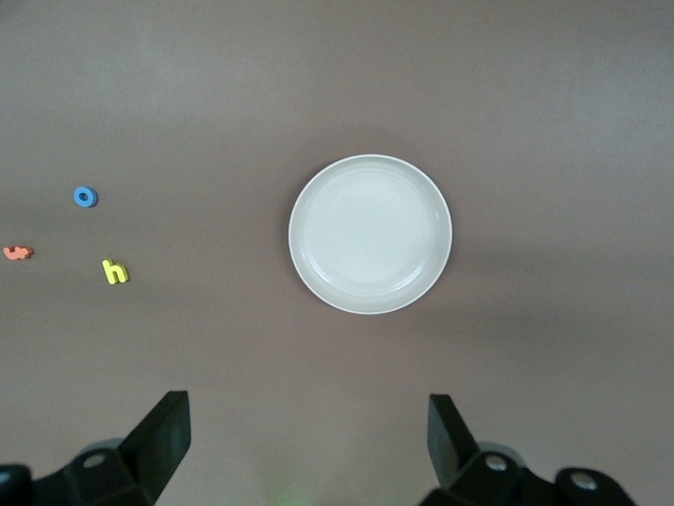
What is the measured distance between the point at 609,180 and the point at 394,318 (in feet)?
1.039

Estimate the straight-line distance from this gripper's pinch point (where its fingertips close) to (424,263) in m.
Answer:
0.376

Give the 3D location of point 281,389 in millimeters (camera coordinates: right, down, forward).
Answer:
(-83, 192, 581)

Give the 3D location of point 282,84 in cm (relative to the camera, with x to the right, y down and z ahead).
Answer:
(-6.7, -20.0, 47.8)

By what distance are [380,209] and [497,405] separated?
0.329 m

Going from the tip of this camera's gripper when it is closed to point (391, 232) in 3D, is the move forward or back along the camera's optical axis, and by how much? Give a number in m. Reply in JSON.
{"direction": "forward", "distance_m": 0.351}

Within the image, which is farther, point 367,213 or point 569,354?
point 569,354

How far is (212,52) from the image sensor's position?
47.1 cm

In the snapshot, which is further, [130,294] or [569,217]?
[130,294]

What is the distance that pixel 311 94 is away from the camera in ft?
1.573

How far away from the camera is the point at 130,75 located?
479 millimetres

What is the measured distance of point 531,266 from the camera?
1.722ft

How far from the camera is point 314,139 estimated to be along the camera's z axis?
0.493 metres

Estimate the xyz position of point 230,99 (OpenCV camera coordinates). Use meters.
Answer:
(-0.130, -0.184, 0.483)

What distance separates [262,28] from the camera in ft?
1.519

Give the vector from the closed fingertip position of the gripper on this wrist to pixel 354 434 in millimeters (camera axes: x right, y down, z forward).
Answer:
(32, 205, 433)

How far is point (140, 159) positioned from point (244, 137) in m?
0.135

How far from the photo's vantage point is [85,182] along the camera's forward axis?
51.2 centimetres

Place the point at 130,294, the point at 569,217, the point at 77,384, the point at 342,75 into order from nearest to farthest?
the point at 342,75 → the point at 569,217 → the point at 130,294 → the point at 77,384

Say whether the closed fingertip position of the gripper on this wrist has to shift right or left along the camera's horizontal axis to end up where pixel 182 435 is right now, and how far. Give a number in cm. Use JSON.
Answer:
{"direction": "left", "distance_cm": 4.5}

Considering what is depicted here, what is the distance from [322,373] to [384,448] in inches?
6.03

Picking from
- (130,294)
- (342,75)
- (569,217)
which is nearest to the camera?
(342,75)

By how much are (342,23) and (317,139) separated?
0.131m

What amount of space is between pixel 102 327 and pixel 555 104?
2.141 ft

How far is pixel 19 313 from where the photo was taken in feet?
1.840

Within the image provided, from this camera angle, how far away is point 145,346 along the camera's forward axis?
569 millimetres

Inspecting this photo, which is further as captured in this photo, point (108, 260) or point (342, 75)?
point (108, 260)
